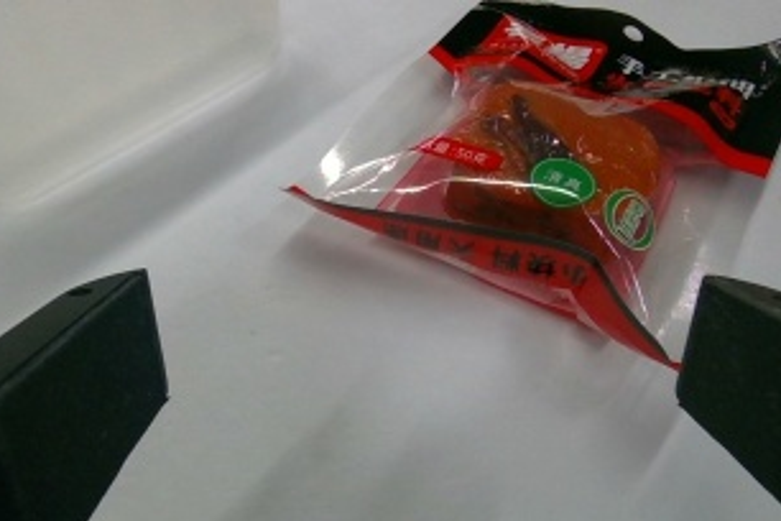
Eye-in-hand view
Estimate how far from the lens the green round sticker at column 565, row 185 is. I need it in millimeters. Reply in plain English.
From the lens, the green round sticker at column 565, row 185 is about 144 mm away.

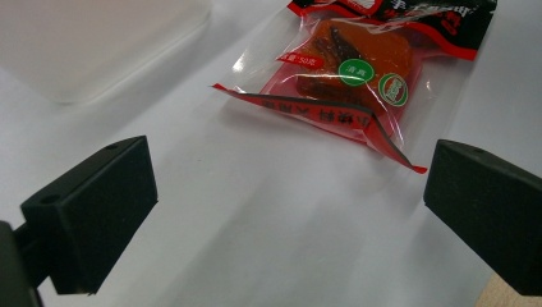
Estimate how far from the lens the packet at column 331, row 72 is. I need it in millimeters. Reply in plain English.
From the lens, the packet at column 331, row 72 is about 138 mm away.

